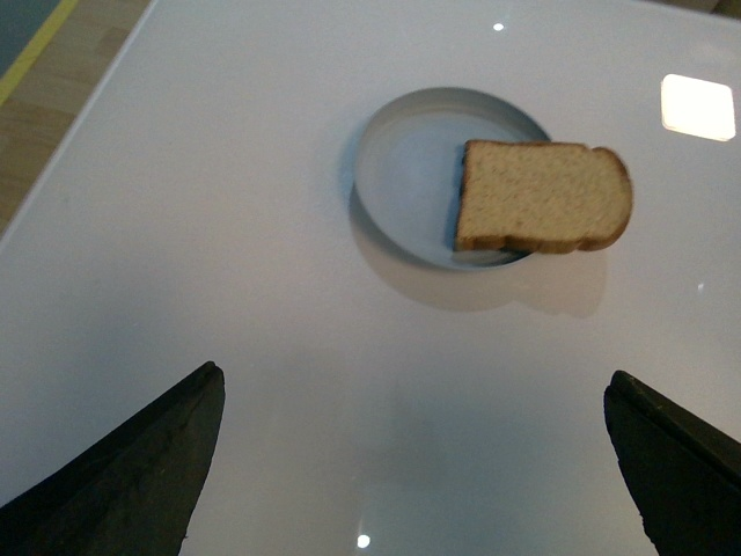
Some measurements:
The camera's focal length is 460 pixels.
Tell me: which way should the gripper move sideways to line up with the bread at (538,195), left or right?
Right

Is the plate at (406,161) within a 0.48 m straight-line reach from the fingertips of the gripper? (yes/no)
Yes

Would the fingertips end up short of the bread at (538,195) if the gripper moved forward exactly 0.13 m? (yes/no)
Yes

